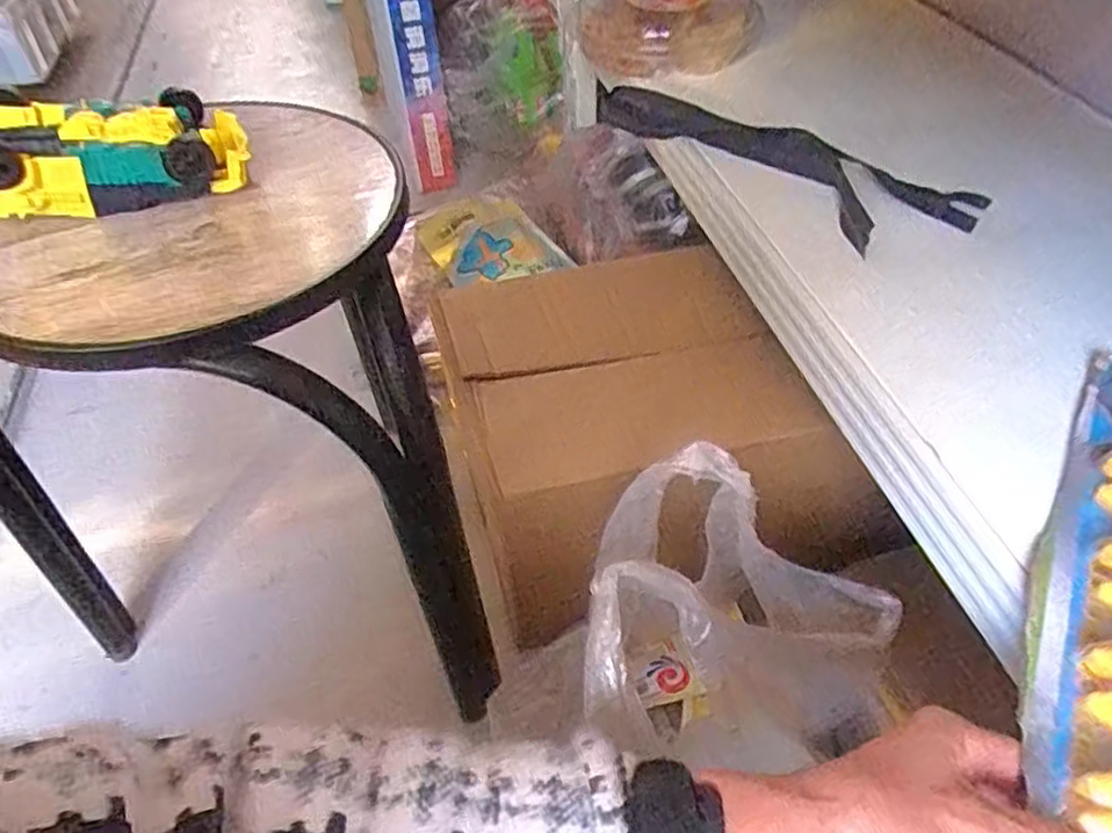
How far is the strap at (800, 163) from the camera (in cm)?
68.9
